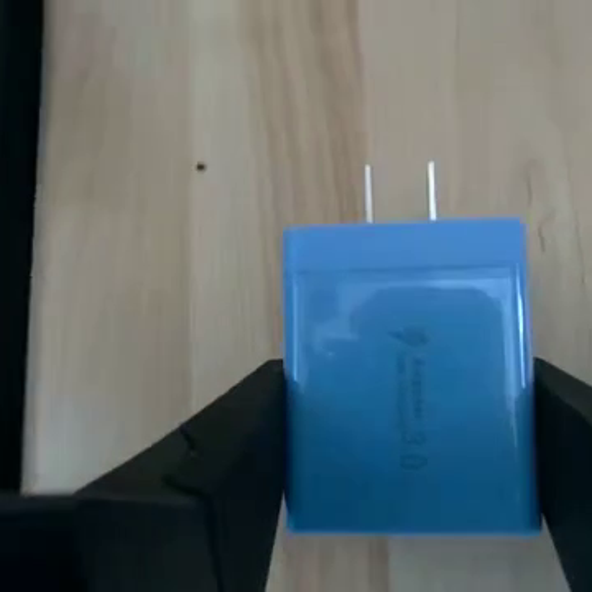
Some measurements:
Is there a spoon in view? No, there is no spoon in view.
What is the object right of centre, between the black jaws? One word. Charger
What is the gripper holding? A blue plug-in charger
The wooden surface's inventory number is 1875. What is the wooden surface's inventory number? It is 1875
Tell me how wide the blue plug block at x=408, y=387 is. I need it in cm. 4.2cm
